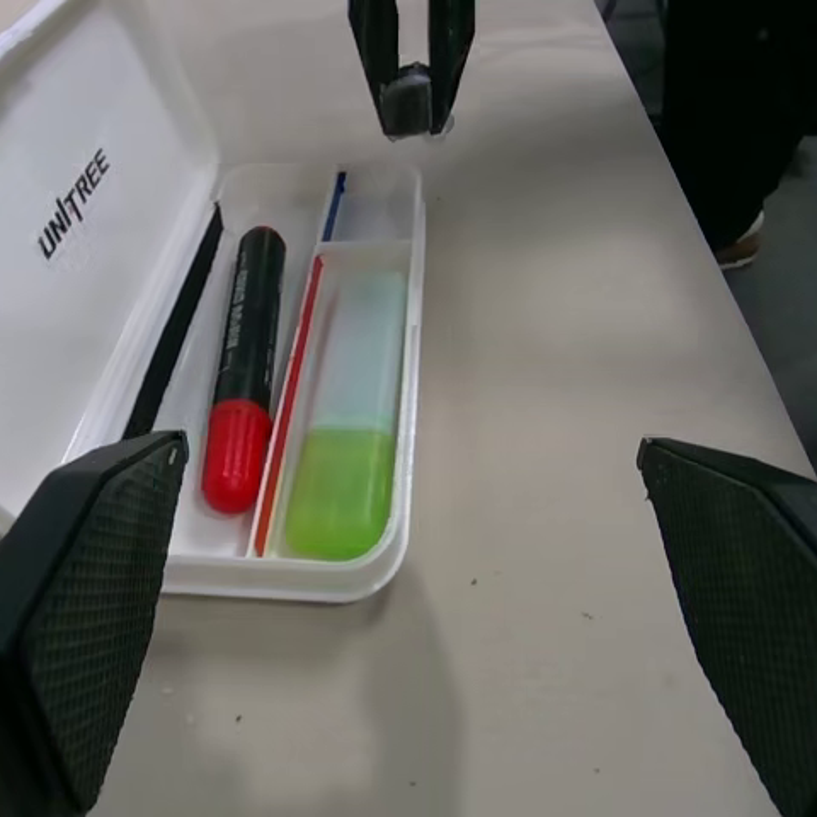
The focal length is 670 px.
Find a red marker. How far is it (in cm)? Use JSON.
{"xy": [239, 368], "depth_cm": 21.2}
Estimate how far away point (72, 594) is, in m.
0.065
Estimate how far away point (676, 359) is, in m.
0.212
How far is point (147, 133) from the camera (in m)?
0.232
